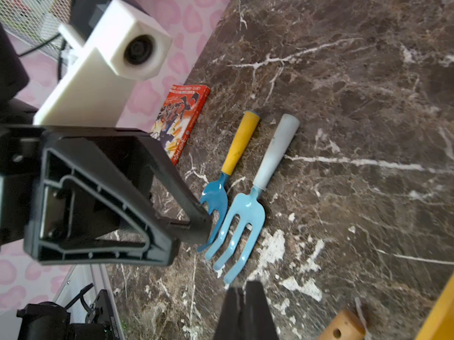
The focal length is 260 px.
Looking at the image, is the wooden handle at (344, 333) situated on the gripper's left or right?
Options: left | right
-> right
How big a vertical shift, in the end effector's frame, aims the gripper at the wooden handle at (344, 333)?
Options: down: 12.5 centimeters | up: 12.5 centimeters
-> down: 12.5 centimeters
how much further forward from the gripper tips to the wooden handle at (344, 333)
Options: 14.0 centimeters | 1.4 centimeters | 3.0 centimeters | 6.5 centimeters
-> 6.5 centimeters
